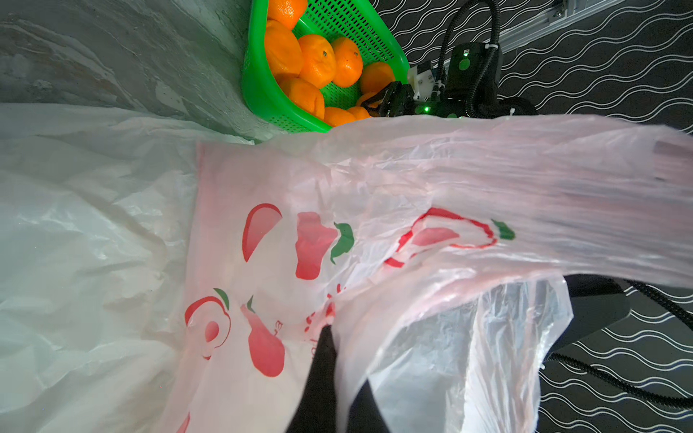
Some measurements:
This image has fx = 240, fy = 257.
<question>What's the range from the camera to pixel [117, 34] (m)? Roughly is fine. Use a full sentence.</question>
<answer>In this image, the depth of pixel [117, 34] is roughly 0.23 m.</answer>
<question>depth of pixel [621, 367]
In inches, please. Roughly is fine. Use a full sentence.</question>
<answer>Looking through the camera, pixel [621, 367] is about 20 in away.</answer>
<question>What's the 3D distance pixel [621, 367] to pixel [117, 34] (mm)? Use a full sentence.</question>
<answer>The distance separating pixel [621, 367] and pixel [117, 34] is roughly 982 mm.</answer>
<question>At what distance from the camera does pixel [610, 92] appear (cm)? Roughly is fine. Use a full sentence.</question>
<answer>The distance between the lens and pixel [610, 92] is 53 cm.</answer>
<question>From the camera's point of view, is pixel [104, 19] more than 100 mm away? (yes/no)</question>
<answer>yes</answer>
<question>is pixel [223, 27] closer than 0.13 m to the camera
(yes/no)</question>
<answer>no</answer>
